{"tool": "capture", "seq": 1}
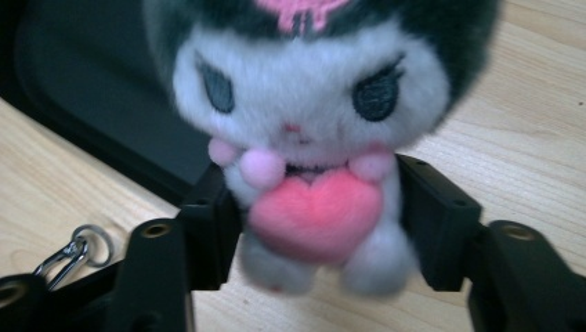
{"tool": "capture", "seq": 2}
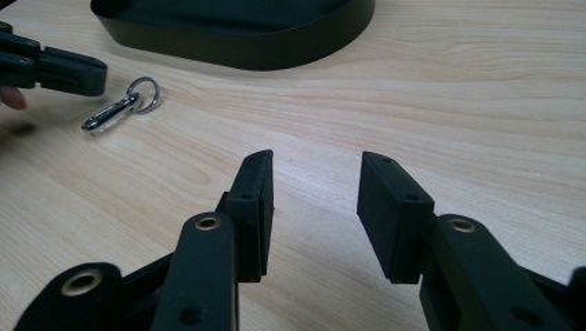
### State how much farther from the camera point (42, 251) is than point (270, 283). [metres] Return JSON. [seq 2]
{"estimate_m": 0.037}

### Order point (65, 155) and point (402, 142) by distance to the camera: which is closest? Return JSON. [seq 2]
{"estimate": "point (402, 142)"}

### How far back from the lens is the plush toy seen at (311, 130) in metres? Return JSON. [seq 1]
{"estimate_m": 0.068}

